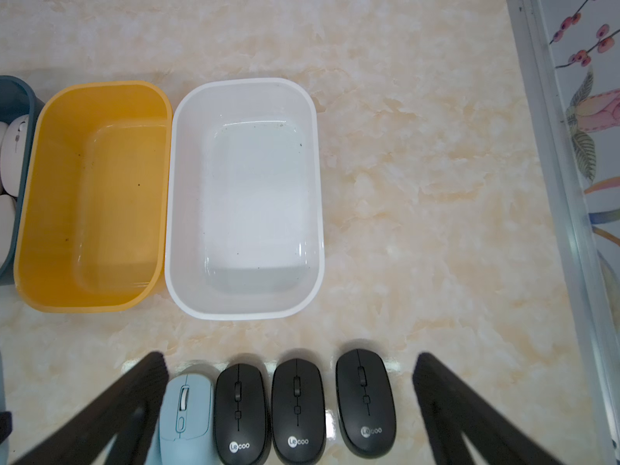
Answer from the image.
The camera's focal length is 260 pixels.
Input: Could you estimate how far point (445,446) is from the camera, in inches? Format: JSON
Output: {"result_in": 3.3}
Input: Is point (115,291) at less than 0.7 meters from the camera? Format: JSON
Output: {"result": true}
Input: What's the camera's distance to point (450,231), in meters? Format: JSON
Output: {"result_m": 0.336}
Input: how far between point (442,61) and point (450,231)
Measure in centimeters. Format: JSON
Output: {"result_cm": 22.4}
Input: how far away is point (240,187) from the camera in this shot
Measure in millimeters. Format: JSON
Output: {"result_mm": 334}
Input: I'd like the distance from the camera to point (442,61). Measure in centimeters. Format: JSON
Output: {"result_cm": 37.1}
